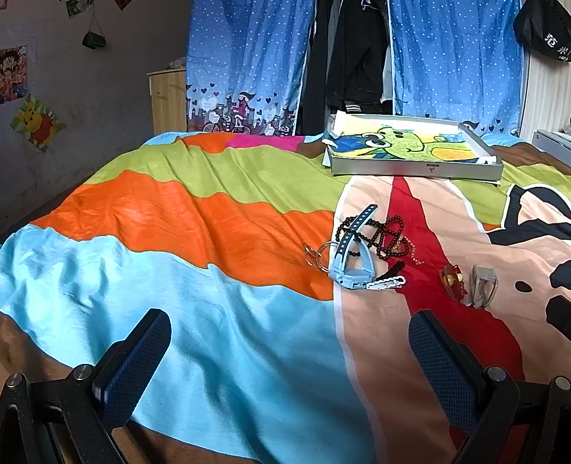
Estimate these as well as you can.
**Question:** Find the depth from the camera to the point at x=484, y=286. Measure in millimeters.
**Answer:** 276 mm

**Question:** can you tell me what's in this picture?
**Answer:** a bed with a colorful wavy-striped cover has a tray and a small pile of odds and ends on it, with blue curtains behind and black gripper parts at the edges.

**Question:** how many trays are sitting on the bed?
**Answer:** there's one tray on the bed.

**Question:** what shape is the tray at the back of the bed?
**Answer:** it's rectangular.

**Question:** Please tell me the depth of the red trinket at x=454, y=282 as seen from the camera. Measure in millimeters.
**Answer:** 331 mm

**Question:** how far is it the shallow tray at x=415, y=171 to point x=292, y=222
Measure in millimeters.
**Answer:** 232 mm

